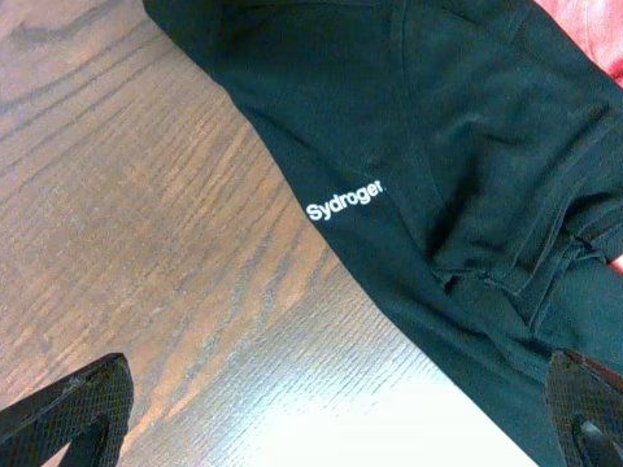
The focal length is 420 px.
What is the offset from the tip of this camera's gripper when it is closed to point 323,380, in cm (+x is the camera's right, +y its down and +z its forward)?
(0.4, 7.4, 21.6)

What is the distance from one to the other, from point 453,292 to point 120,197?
0.824 feet

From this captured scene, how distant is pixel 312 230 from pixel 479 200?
4.71 inches

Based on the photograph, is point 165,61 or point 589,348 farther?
point 165,61

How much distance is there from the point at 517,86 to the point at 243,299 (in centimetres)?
24.6

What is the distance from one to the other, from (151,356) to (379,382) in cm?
16.9

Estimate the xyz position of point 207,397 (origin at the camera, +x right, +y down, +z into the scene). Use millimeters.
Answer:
(-76, 121, 314)

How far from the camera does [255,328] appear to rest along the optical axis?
1.025ft

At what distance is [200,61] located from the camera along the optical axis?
12.10 inches

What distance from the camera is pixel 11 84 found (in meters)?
0.317

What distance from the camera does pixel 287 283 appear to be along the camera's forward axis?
31.2 cm

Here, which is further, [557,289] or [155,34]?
[155,34]

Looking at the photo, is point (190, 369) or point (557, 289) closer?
point (557, 289)

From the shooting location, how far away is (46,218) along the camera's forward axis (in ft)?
1.041

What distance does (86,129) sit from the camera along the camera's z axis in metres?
0.316

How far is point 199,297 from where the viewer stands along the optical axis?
314mm

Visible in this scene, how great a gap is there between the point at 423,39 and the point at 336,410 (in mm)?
274

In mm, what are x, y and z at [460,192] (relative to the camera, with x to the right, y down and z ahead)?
(104, -29, 289)

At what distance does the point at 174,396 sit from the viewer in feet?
1.032

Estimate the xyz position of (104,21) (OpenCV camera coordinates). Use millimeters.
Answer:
(-152, -156, 315)

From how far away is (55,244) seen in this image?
0.317m

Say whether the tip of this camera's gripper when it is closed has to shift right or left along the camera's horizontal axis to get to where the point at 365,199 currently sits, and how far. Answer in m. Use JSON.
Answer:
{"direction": "right", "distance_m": 0.034}

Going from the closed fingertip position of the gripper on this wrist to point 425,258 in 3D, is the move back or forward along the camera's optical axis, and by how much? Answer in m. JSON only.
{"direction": "forward", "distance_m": 0.202}

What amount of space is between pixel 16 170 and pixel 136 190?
89 mm

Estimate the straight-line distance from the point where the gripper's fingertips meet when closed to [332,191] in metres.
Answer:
0.218
